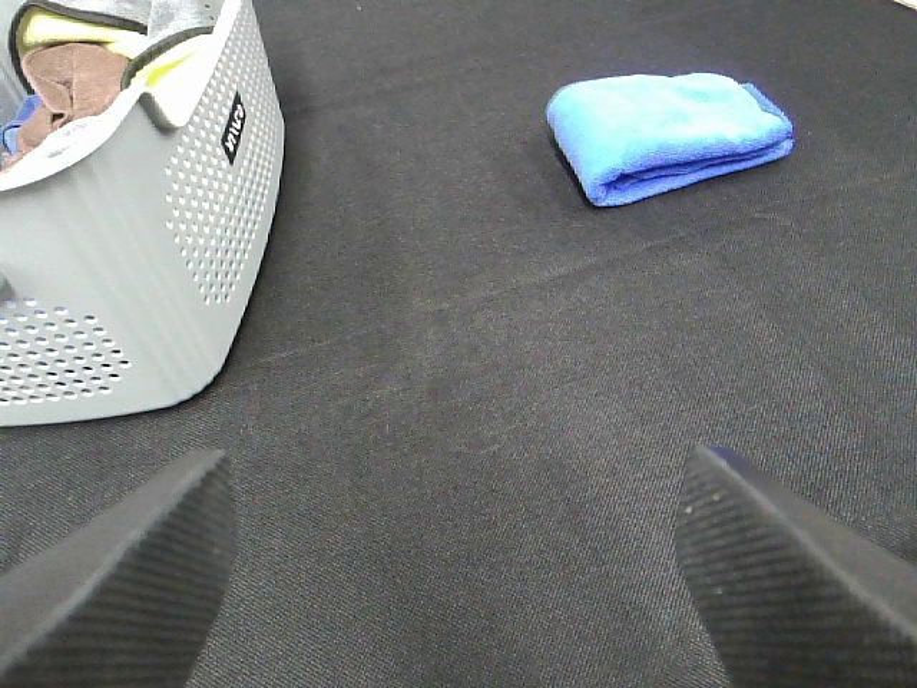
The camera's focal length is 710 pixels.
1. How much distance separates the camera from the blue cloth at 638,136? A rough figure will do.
Depth: 51cm.
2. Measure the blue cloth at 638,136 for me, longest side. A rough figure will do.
Looks like 17cm.
